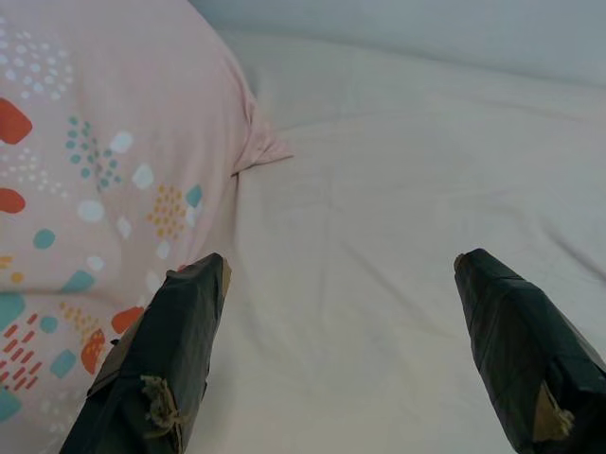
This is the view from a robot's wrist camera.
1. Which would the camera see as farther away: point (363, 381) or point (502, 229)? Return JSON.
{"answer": "point (502, 229)"}
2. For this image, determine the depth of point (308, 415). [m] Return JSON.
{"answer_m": 0.345}
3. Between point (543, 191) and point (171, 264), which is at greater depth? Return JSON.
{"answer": "point (543, 191)"}
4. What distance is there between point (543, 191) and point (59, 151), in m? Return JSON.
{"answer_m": 0.582}
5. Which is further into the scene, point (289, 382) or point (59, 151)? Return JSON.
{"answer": "point (289, 382)"}
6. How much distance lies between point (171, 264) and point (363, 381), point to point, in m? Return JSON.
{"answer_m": 0.221}
